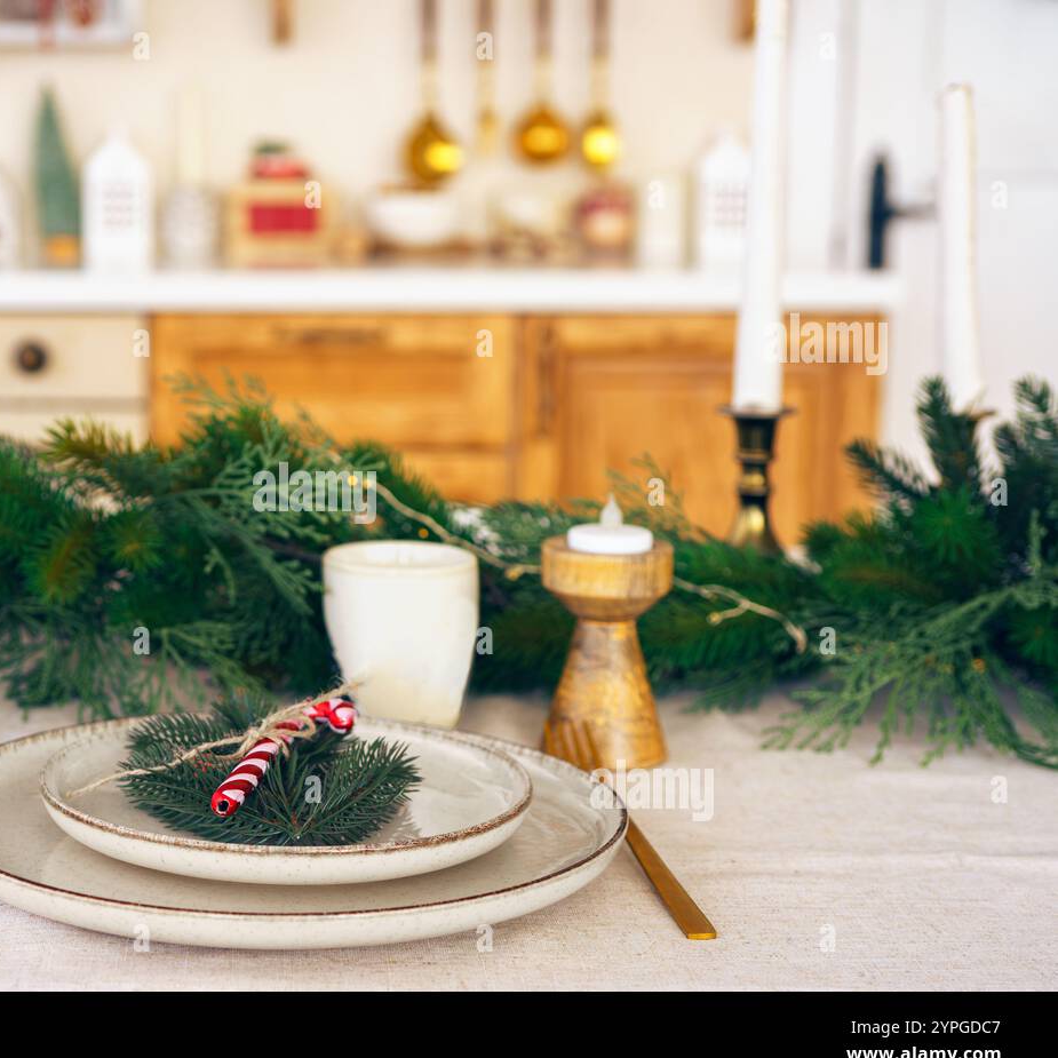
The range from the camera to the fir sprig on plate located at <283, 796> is 35.0 inches.
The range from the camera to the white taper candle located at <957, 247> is 52.1 inches.
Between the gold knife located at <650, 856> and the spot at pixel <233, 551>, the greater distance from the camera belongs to the spot at pixel <233, 551>.
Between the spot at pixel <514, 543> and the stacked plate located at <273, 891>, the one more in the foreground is the stacked plate located at <273, 891>.
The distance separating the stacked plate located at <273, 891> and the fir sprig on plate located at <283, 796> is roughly 1.5 inches.
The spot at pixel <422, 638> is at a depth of 43.0 inches.
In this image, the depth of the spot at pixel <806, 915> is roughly 35.2 inches.
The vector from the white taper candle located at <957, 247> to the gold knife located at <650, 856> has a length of 21.9 inches.
